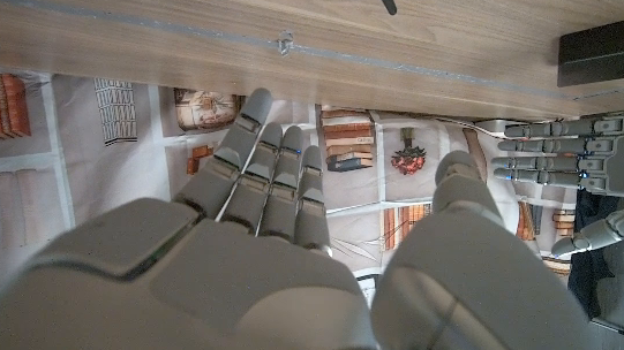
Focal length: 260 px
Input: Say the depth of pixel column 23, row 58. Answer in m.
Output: 0.398 m.
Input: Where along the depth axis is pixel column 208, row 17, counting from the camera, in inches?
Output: 10.8 in.
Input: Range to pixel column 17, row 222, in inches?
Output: 18.8 in.
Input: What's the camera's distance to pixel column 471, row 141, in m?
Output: 0.738 m.
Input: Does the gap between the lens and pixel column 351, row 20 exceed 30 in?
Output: No.
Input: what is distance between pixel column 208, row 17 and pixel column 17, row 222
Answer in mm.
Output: 543 mm.
